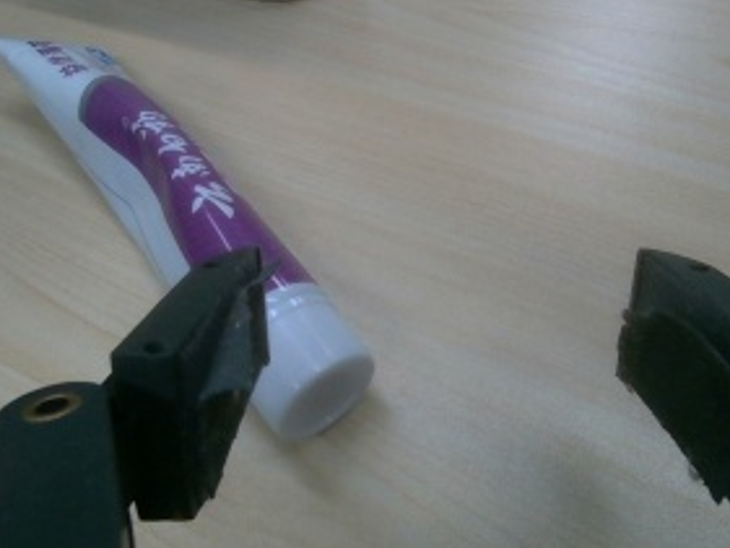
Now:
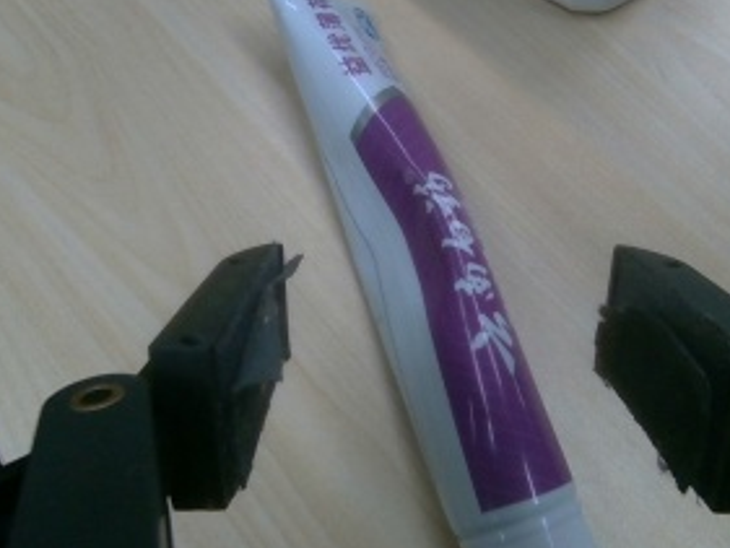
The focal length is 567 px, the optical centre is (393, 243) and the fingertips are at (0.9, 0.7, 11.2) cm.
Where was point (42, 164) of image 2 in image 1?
out of view
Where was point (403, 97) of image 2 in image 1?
[121, 79]
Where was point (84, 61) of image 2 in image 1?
out of view
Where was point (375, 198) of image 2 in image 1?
[112, 156]
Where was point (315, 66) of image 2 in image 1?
[40, 82]
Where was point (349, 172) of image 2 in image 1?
[90, 150]
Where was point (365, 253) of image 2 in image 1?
[124, 209]
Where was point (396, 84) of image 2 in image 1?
[115, 74]
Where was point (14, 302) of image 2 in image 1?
out of view
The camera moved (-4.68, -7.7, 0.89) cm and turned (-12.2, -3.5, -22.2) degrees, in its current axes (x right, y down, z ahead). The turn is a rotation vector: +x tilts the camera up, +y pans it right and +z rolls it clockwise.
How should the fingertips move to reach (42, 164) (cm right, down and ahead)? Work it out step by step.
Match in image 1: out of view, so can't triangulate
Estimated depth ≈ 17.6 cm
Right of the camera = (x - centre x) * depth / focal length = (42 - 393) * 17.6 / 567 = -10.9 cm
Down from the camera = (y - centre y) * depth / focal length = (164 - 243) * 17.6 / 567 = -2.5 cm
Offset = (right, down, depth) - fingertips = (-10.9, -2.5, 17.6) - (0.9, 0.7, 11.2) = (-11.8, -3.2, 6.4) cm
If I closed now, would that point be between the fingertips? no
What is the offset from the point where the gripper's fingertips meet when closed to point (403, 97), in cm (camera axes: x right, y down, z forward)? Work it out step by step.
Match in image 1: (121, 79)
Lens distortion: small
Corrected for the turn = (121, 79) rotated by (12.2, 3.5, 22.2) degrees = (247, -150)
Shift in y = -150 - 97 = -247 px
Pixels from centre = -150 - 243 = -393 px
Depth = (focal length * move down - pixels from centre * move ahead) / shift = (567 * (-7.7) - (-393) * 0.89) / (-247) = (-4365.9 - (-349.77)) / (-247) = -4016.13 / (-247) = 16.3 cm
Right of the camera = (x - centre x) * depth / focal length = (403 - 393) * 16.3 / 567 = 0.3 cm
Down from the camera = (y - centre y) * depth / focal length = (97 - 243) * 16.3 / 567 = -4.2 cm
Offset = (right, down, depth) - fingertips = (0.3, -4.2, 16.3) - (0.9, 0.7, 11.2) = (-0.6, -4.9, 5.1) cm
If I closed now, would that point be between the fingertips? no
